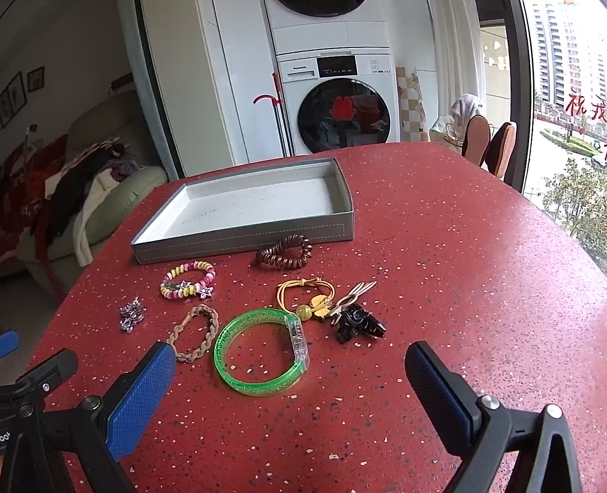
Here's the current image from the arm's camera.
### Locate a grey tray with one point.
(243,239)

